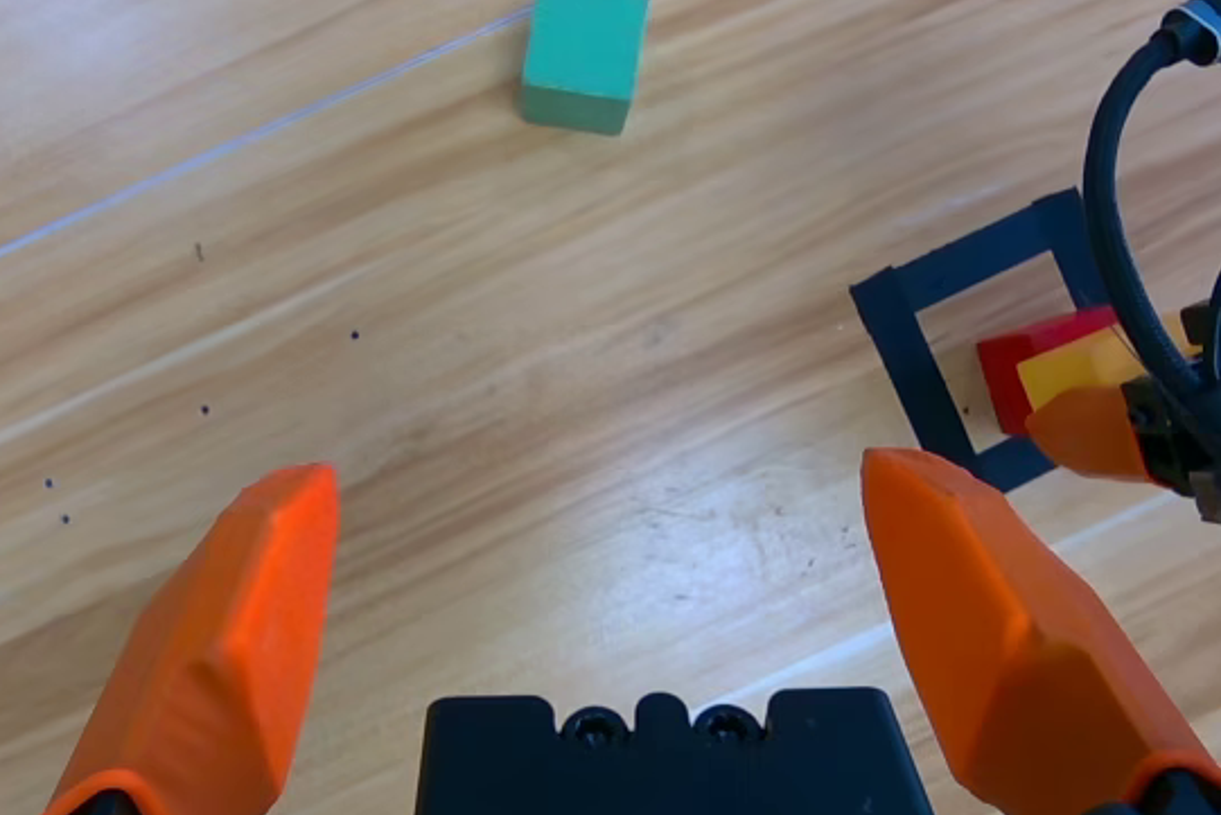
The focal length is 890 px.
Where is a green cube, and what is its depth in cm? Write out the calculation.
Position in the image: (585, 37)
Edges: (529, 46), (638, 64)
Size in the image = sqrt((638 - 529)^2 + (64 - 46)^2) = 110 px
Physical size ≈ 3.9 cm
Distance = focal length * physical size / size in the image = 890 * 3.9 / 110 = 31.6 cm
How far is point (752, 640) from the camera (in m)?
0.360
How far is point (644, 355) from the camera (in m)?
0.357
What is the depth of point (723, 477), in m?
0.358
